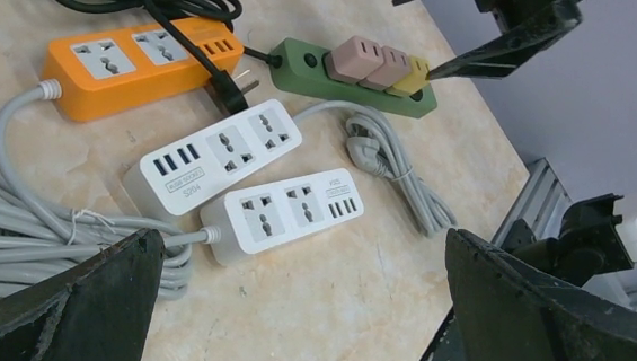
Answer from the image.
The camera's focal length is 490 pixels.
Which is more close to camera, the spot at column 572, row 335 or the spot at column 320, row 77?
The spot at column 572, row 335.
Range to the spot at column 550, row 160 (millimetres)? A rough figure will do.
Roughly 881 mm.
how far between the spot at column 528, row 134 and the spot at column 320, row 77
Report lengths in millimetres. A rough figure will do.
Roughly 539 mm.
